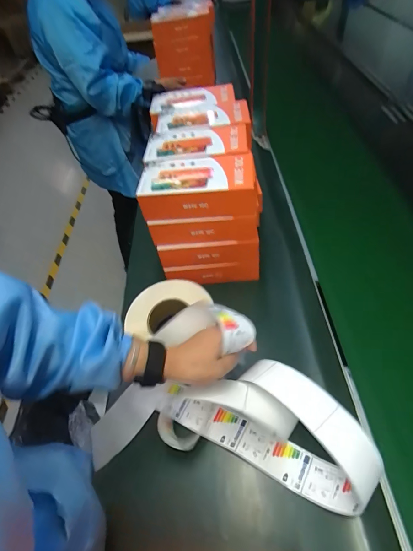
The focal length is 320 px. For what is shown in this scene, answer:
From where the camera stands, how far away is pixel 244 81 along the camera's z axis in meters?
1.313

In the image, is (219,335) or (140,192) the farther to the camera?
(140,192)

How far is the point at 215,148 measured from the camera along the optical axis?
550 mm

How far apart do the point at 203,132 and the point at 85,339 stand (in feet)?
1.422

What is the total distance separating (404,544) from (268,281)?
0.461m

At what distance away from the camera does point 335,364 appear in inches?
22.90

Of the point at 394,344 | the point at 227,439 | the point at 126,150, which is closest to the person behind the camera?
the point at 227,439

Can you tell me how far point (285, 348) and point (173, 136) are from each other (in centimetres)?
46.6

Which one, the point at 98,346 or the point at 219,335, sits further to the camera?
the point at 219,335

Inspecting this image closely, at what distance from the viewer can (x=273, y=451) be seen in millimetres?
452

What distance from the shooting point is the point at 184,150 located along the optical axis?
56.8 centimetres

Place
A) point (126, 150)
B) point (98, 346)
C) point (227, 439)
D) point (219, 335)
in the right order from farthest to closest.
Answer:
point (126, 150) → point (227, 439) → point (219, 335) → point (98, 346)

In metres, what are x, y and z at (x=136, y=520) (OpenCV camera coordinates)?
(-0.099, 0.344, 0.445)

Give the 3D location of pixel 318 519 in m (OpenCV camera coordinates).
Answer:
(0.141, 0.306, 0.396)

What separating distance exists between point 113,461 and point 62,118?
1115 millimetres

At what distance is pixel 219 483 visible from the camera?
1.475 feet

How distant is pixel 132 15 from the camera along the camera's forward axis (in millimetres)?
2090

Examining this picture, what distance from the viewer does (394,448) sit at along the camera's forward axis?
860mm

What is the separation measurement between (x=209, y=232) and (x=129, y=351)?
25.8 centimetres

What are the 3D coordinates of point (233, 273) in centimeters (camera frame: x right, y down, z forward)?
(5.2, -0.3, 62.4)

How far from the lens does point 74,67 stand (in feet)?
2.981

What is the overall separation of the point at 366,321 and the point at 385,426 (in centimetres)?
29.8
